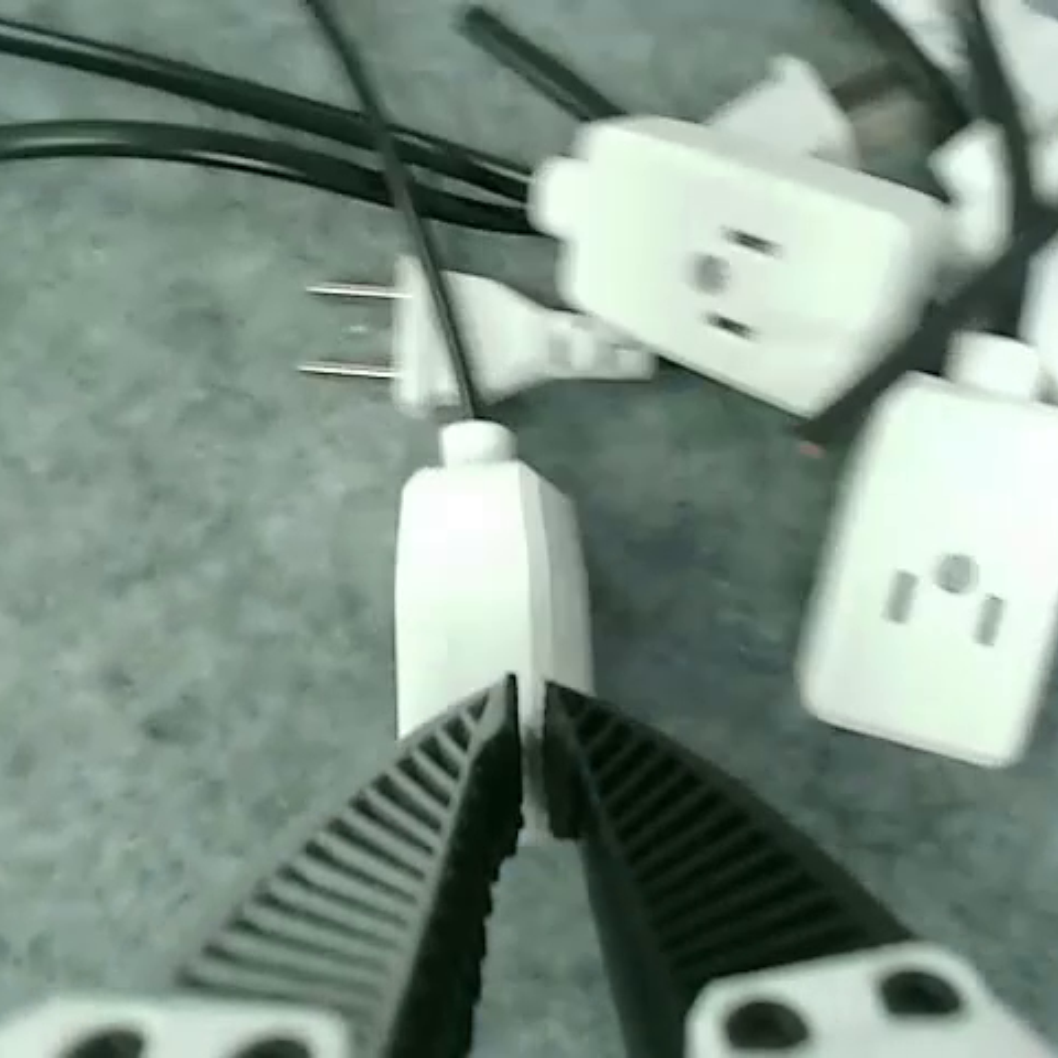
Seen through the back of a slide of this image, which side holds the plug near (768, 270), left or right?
left
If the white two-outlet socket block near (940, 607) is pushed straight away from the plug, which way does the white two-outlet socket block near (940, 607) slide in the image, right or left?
right
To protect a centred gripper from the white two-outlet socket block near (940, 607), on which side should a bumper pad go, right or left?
right
